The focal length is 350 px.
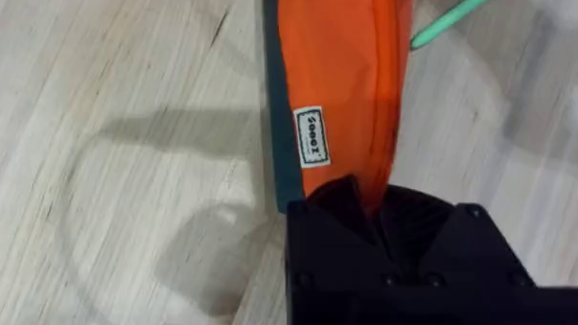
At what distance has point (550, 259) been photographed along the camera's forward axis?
0.29 m

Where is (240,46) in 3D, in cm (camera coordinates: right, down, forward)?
(-3.7, -8.7, 26.1)

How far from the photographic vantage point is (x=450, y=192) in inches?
11.05

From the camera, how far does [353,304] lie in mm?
101

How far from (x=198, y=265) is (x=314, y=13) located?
0.18m

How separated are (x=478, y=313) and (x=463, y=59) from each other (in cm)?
24.6

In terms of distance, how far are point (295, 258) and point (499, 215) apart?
0.774ft

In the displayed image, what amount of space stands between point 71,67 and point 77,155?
2.45 inches

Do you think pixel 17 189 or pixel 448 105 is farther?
pixel 448 105

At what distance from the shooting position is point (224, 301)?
0.25 metres

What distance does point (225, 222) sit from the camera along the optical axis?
9.93 inches

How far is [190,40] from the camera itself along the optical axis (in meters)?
0.26

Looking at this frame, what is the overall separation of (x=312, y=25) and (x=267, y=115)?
0.249ft

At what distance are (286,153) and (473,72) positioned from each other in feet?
0.56

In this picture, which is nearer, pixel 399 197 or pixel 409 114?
pixel 399 197

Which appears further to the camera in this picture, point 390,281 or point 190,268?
point 190,268

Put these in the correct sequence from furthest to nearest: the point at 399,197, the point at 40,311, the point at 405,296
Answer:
the point at 40,311
the point at 399,197
the point at 405,296

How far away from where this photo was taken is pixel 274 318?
254mm

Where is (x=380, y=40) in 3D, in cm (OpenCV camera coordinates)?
(4.7, -6.3, 18.2)

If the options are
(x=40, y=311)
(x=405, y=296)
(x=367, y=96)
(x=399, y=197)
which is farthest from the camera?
(x=40, y=311)

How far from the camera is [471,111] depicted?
28.7 cm

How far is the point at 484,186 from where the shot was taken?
0.28m

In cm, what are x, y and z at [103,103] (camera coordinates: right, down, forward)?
(-13.1, -4.2, 24.4)
